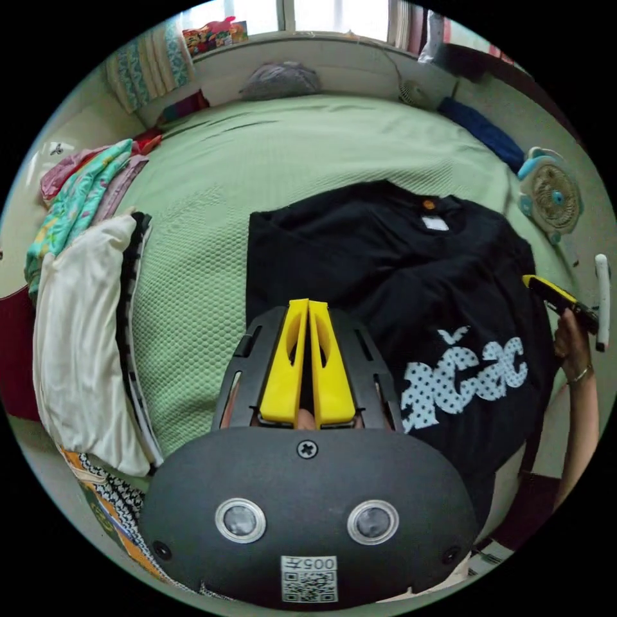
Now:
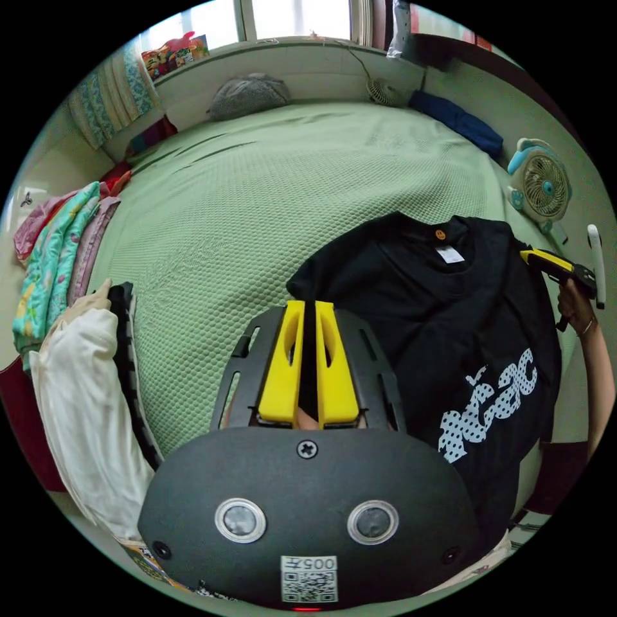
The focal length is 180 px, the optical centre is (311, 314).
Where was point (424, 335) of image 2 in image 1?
[395, 277]
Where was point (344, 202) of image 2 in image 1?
[341, 169]
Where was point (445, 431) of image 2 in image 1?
[412, 385]
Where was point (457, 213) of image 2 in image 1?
[453, 194]
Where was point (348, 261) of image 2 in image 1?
[333, 208]
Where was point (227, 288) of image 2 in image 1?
[229, 217]
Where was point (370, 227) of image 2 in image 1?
[357, 187]
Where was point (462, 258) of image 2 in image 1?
[448, 228]
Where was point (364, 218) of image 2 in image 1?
[354, 181]
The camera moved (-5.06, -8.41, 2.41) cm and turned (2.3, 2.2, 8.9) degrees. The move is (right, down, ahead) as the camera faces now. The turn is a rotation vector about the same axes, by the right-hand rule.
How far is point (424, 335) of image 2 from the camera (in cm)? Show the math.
Same point in image 1: (395, 277)
Lens distortion: too large to triangulate
Estimated depth ≈ 20.7 cm
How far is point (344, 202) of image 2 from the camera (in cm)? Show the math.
Same point in image 1: (341, 169)
Lens distortion: too large to triangulate
Estimated depth ≈ 26.2 cm
